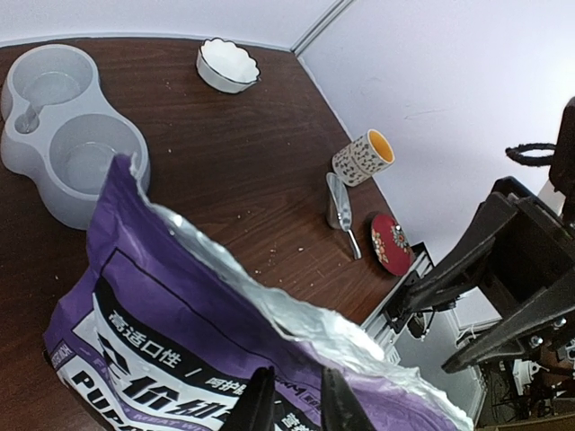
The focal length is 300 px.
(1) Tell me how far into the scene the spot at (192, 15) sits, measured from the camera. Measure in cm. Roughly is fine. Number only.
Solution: 53
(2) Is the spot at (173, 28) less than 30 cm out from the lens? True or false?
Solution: false
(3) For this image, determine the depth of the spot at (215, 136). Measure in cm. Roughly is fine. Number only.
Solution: 50
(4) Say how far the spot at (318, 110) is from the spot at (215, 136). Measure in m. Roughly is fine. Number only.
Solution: 0.36
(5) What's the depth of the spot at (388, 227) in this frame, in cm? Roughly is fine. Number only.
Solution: 72
